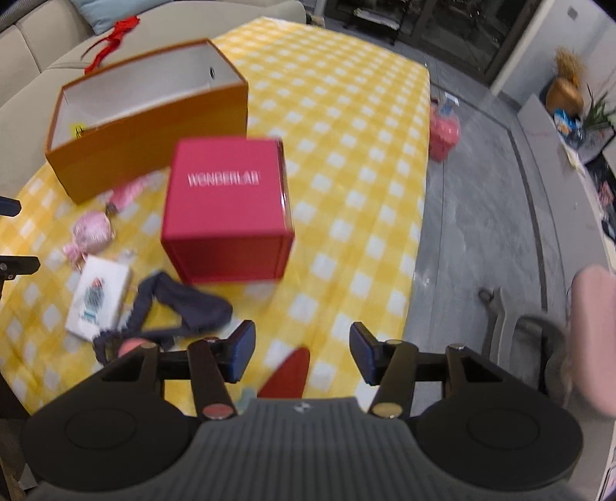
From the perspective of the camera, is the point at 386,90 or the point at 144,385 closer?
the point at 144,385

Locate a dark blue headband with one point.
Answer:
(185, 305)

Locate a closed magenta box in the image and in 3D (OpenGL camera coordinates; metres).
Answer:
(227, 208), at (-0.063, 0.043, -0.233)

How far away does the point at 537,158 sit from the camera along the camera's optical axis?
4.575 ft

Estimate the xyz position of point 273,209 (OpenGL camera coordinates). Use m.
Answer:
(-0.025, 0.043, -0.239)

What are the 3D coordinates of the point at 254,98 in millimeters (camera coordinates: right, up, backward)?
(-93, 302, -476)

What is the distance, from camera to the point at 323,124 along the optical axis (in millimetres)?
470

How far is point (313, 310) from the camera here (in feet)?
1.06

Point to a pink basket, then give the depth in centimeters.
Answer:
(445, 133), 96.8 centimeters

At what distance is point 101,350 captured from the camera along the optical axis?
0.766 feet

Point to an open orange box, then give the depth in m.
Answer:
(154, 131), 0.309 m

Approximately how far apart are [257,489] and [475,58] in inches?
116.10

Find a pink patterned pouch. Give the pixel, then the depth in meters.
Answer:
(92,231), 0.286 meters

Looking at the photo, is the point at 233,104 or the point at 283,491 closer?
the point at 283,491

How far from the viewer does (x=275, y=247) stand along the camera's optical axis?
257mm

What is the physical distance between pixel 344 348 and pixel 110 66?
0.57 m

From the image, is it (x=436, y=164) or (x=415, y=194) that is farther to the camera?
(x=436, y=164)

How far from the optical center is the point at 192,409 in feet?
0.83

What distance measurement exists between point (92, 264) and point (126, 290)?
58mm

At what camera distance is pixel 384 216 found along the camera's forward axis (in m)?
0.40

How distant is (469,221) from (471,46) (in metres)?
2.03

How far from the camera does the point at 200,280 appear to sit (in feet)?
0.99
